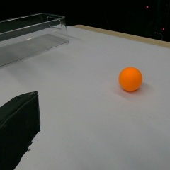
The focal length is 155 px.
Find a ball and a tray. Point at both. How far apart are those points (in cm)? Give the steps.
Ball: at (130, 79), depth ~ 24.8 cm
Tray: at (13, 39), depth ~ 37.1 cm
Difference across the image ~ 27.8 cm
Depth difference = 37.1 - 24.8 = 12.3 cm
Distance = sqrt(difference across the image**2 + depth difference**2) = sqrt(27.8**2 + 12.3**2) = 30.4 cm
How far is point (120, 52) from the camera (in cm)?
40.7
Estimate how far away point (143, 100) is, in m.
0.251
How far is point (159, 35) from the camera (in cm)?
157.4
